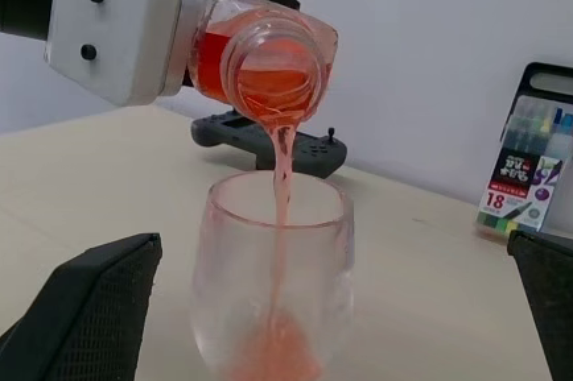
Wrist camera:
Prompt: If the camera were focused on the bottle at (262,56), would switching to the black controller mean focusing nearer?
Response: No.

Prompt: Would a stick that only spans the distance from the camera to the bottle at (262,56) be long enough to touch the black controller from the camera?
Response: No.

